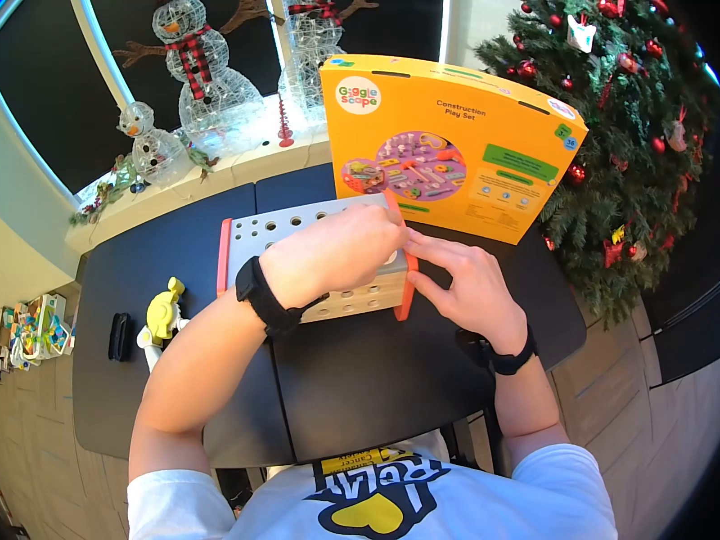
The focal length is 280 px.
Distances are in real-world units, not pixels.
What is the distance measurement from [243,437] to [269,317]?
11.93 inches

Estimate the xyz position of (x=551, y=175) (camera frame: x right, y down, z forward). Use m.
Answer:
(0.317, -0.149, 0.353)

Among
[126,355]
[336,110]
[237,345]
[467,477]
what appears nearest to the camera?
[237,345]

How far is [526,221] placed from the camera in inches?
18.22

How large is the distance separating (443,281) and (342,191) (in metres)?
0.298

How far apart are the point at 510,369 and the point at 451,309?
0.111 metres

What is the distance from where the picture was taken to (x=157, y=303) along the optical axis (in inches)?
17.00

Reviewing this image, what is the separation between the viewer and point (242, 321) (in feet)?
0.674

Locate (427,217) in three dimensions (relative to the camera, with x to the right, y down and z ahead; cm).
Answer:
(13.4, -10.3, 53.0)

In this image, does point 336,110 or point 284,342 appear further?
point 284,342

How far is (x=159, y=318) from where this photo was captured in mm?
416

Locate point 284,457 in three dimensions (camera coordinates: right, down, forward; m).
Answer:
(-0.112, 0.298, 0.351)

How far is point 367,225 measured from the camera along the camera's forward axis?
0.237m

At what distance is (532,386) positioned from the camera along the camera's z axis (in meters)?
0.274

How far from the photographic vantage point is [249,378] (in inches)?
16.11

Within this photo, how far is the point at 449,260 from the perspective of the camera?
0.286m

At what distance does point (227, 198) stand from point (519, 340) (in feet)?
2.150

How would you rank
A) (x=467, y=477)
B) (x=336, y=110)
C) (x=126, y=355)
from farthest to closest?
1. (x=126, y=355)
2. (x=336, y=110)
3. (x=467, y=477)

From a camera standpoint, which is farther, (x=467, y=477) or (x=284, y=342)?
(x=284, y=342)

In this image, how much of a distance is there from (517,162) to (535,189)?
72mm

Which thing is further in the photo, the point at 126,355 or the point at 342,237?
the point at 126,355

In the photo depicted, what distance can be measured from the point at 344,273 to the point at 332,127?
28.1cm

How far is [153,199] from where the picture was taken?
118.6 cm
